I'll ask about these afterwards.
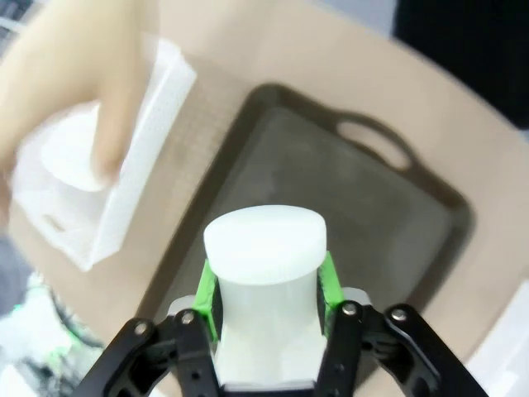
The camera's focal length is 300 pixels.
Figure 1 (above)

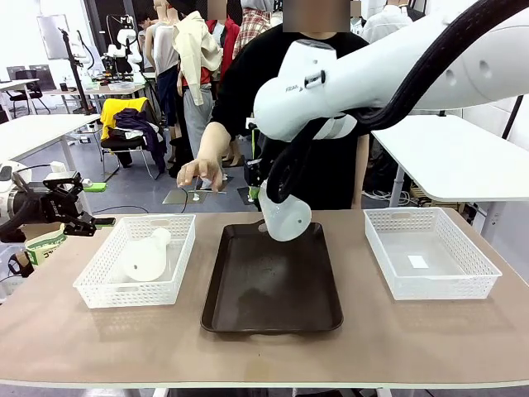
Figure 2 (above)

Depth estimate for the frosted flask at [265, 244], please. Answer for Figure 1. 118 millimeters
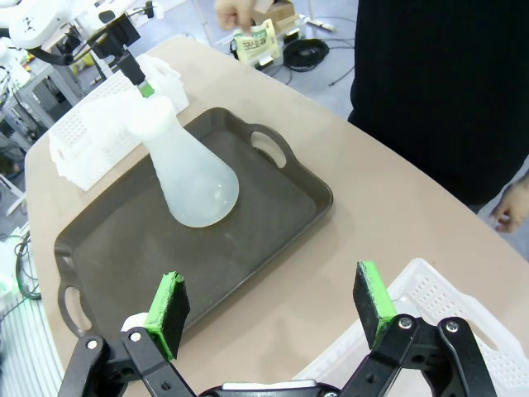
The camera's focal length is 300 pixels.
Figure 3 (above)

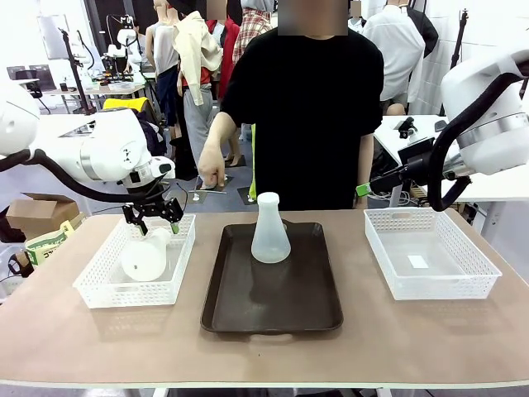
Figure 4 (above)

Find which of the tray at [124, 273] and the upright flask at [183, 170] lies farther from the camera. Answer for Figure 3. The tray
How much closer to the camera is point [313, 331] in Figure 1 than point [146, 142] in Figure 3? 157 millimeters
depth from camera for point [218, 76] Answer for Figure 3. 595 millimeters
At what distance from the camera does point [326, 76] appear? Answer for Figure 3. 1858 millimeters
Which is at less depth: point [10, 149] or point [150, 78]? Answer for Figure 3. Point [150, 78]
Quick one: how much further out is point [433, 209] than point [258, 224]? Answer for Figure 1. 165 millimeters
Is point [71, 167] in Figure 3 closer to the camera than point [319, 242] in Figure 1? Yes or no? No
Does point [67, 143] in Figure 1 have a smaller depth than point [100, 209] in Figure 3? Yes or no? Yes
